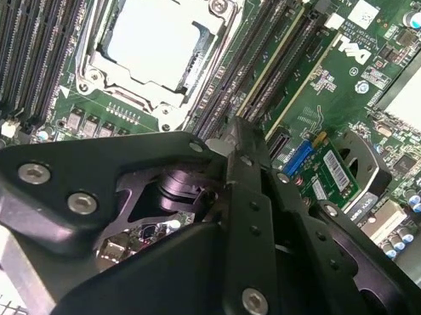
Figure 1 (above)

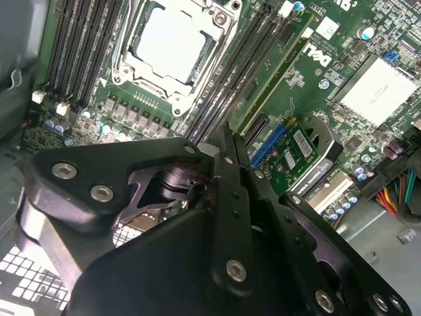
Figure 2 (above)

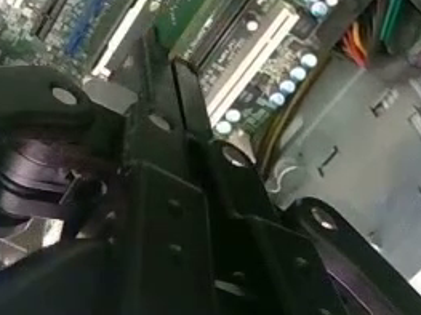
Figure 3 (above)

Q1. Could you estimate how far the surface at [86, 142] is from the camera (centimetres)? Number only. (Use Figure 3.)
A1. 11.8

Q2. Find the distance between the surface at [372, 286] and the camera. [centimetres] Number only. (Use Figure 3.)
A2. 11.7

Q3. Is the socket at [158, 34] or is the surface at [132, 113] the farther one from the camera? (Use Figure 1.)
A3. surface at [132, 113]

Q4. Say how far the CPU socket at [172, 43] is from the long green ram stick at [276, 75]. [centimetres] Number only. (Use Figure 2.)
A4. 8.5

